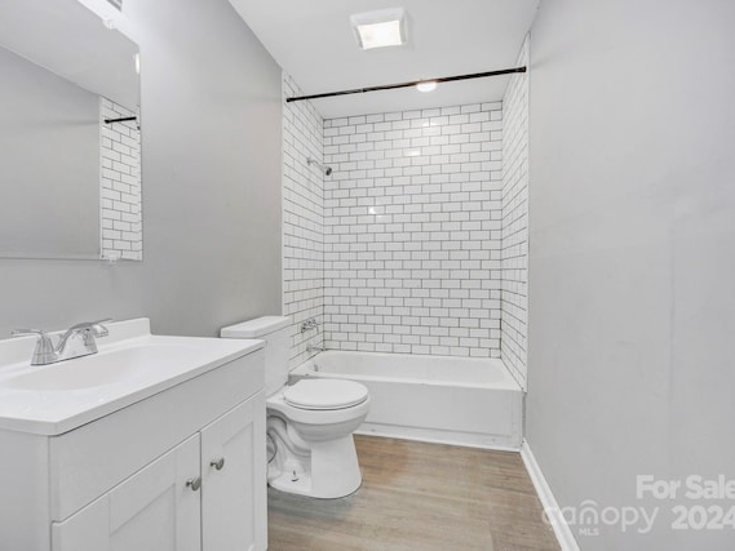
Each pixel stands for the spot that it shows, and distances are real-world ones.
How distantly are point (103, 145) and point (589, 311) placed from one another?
6.23ft

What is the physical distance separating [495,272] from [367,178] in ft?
4.79

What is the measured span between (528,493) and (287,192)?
244 centimetres

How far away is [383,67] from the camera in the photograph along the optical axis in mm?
2622

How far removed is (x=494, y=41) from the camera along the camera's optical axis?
2350mm

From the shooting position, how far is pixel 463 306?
126 inches

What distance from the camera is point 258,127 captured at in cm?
225

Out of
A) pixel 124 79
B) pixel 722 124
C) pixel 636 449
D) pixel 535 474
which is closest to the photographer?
pixel 722 124

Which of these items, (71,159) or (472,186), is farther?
(472,186)

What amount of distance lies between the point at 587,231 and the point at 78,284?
1836 mm

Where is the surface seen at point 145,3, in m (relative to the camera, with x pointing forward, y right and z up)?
(1.41, -0.91, 1.11)

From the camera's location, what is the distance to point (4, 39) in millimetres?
969

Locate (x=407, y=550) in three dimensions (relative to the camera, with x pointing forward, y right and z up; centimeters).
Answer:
(152, 17, -117)

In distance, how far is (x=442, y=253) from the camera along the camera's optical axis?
3240 mm

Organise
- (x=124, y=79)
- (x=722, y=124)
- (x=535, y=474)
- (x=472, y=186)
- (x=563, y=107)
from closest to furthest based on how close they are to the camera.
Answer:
1. (x=722, y=124)
2. (x=124, y=79)
3. (x=563, y=107)
4. (x=535, y=474)
5. (x=472, y=186)

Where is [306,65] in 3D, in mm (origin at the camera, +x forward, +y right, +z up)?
(2563, -444, 1531)

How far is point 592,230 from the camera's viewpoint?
1336 mm

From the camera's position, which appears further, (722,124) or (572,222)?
(572,222)

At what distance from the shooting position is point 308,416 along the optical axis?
1.81 m

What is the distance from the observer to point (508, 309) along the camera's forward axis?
9.49 ft

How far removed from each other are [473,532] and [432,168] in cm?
269

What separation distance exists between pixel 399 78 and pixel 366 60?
1.25 feet

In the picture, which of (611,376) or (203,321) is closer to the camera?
(611,376)
